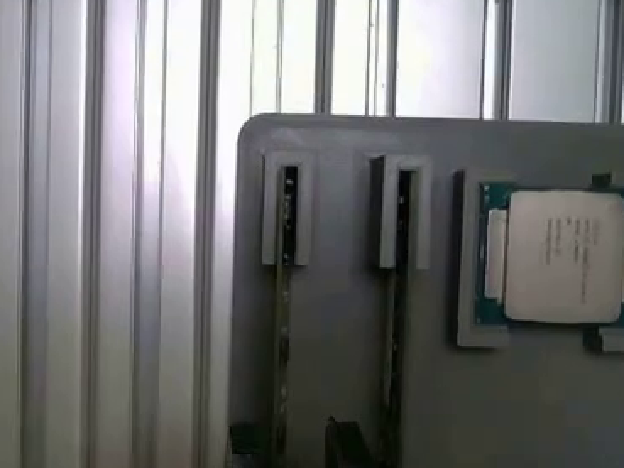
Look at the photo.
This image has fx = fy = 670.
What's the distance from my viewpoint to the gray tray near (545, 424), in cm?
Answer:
Its depth is about 23.5 centimetres.
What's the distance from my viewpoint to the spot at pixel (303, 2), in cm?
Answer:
Its depth is about 23.2 centimetres.
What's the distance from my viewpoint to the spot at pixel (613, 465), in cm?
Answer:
Its depth is about 23.7 centimetres.
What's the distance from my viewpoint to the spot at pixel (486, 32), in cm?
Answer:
Its depth is about 23.9 centimetres.
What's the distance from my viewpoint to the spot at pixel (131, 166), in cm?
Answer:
Its depth is about 22.6 centimetres.
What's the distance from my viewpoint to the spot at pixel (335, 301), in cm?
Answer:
Its depth is about 22.7 centimetres.
